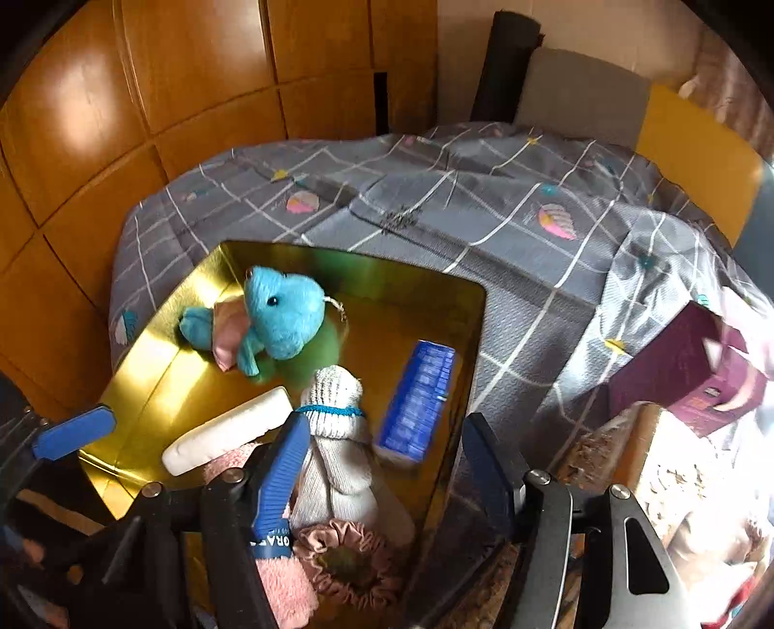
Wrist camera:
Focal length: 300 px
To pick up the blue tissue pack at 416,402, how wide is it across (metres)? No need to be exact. 0.03 metres.
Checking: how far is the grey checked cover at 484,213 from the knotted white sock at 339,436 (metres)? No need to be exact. 0.33 metres.
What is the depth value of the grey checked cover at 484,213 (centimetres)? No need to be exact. 36 centimetres.
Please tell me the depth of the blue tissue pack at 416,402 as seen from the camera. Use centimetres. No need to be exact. 17 centimetres.
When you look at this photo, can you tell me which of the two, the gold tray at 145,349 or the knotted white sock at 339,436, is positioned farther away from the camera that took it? The gold tray.
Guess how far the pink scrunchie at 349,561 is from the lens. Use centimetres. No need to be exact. 14 centimetres.
